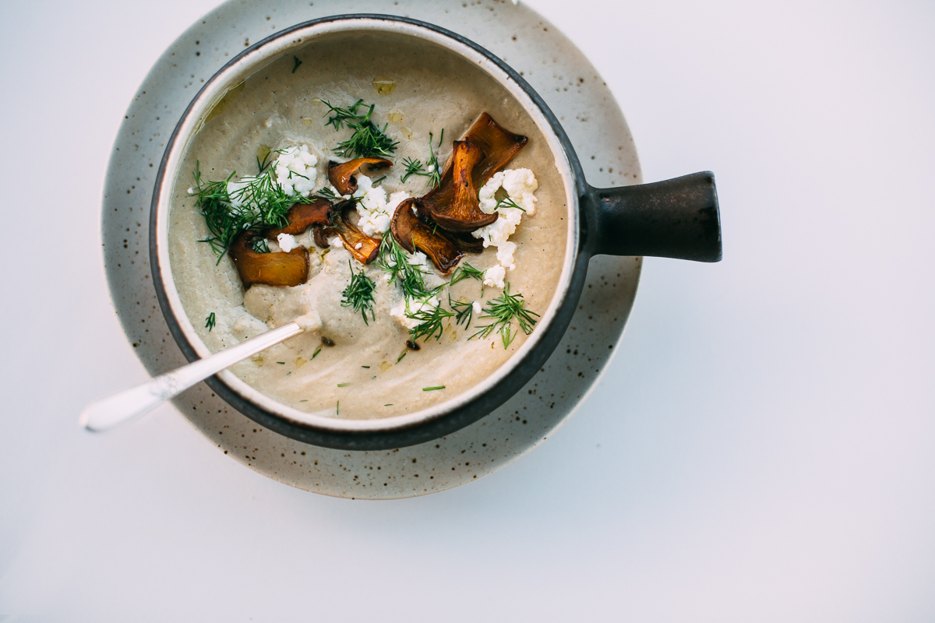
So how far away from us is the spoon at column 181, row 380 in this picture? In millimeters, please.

220 mm.

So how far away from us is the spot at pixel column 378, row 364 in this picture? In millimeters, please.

289 mm.

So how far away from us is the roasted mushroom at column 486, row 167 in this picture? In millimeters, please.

295 mm.

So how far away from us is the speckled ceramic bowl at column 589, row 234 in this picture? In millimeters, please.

253 mm.

